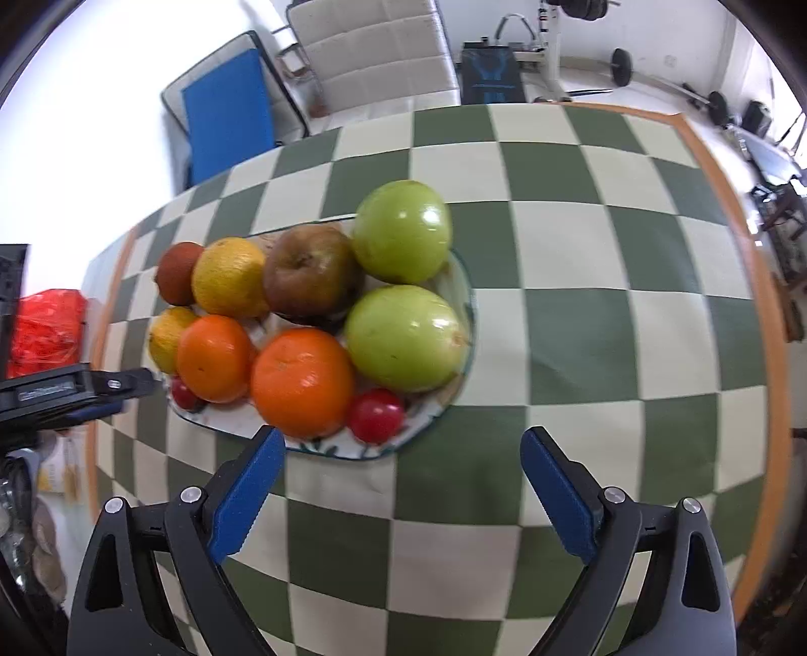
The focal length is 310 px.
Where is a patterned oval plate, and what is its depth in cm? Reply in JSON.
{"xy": [239, 418], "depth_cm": 19.7}
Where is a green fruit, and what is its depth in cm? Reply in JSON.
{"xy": [402, 228], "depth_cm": 14.3}
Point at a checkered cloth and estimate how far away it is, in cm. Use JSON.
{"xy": [595, 242], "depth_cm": 18.4}
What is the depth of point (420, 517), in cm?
17.0
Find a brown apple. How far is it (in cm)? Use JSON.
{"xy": [312, 272], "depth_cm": 15.9}
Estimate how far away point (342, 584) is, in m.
0.167
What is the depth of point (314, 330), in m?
0.169
